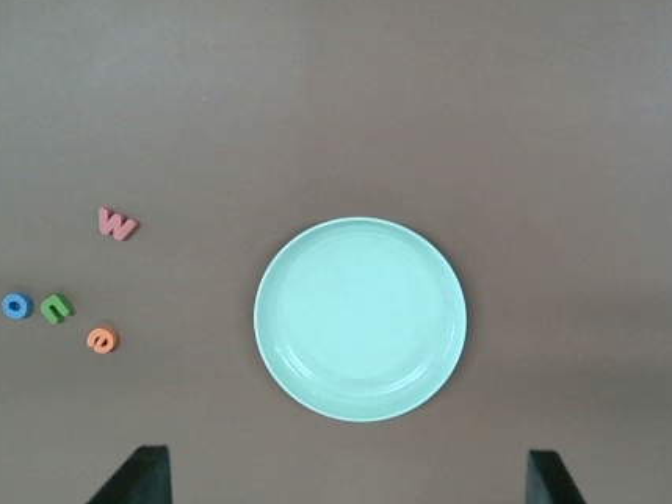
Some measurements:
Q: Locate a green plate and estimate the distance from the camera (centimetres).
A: x=361, y=320, 58.7cm
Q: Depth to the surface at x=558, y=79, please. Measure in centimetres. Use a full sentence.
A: The estimated depth of the surface at x=558, y=79 from the camera is 52.8cm.
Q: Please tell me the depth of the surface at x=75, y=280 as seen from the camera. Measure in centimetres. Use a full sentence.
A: In this image, the depth of the surface at x=75, y=280 is roughly 62.2cm.
